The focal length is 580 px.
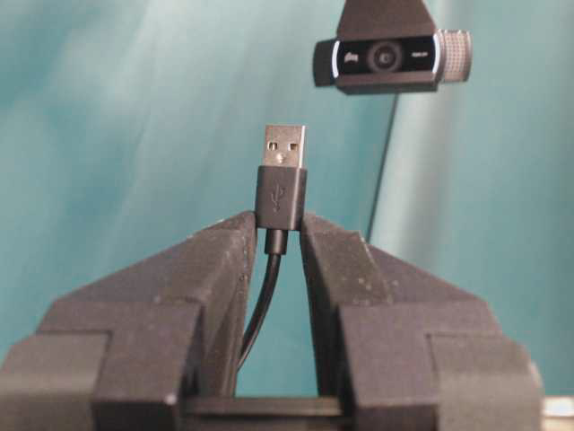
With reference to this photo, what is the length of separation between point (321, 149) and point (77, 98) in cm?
31.0

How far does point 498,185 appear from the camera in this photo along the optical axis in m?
0.721

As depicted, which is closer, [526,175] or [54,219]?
[54,219]

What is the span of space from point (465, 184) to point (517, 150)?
0.254 feet

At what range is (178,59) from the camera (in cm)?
39.1

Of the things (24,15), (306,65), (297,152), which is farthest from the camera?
(306,65)

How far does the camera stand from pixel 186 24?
0.398 meters

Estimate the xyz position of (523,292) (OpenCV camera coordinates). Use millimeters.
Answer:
(268, 76, 650)

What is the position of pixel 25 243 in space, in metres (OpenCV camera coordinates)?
(-0.130, 0.010, 0.293)

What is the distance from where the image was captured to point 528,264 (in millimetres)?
663

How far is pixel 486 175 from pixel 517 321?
193 mm

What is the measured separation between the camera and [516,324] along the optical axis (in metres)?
0.634

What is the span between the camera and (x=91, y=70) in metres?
0.326

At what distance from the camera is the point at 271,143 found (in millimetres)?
164

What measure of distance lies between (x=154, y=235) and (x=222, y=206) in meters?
0.078

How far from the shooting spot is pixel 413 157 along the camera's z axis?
0.782 meters

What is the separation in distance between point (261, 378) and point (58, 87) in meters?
0.299

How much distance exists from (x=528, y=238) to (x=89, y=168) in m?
0.529

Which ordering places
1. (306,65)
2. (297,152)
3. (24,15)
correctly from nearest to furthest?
1. (297,152)
2. (24,15)
3. (306,65)

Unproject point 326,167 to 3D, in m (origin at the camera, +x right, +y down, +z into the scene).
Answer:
(0.044, -0.058, 0.602)

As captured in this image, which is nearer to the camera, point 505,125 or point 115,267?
point 115,267

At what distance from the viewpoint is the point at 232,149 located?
452 mm

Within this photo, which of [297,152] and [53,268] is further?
[53,268]
